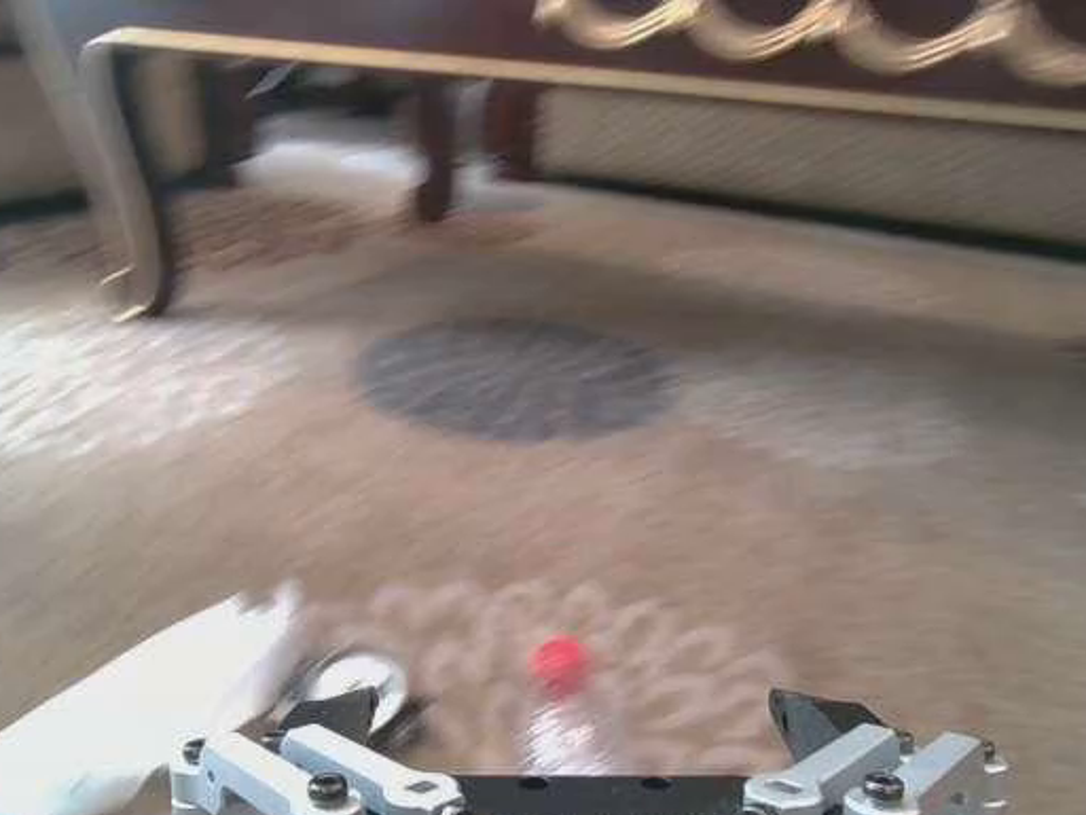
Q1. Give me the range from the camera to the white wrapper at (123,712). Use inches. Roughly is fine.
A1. 18

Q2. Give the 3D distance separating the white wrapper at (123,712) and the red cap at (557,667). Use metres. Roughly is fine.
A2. 0.25

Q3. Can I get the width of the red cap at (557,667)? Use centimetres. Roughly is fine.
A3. 3

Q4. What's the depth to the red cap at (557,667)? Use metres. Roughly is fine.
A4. 0.47

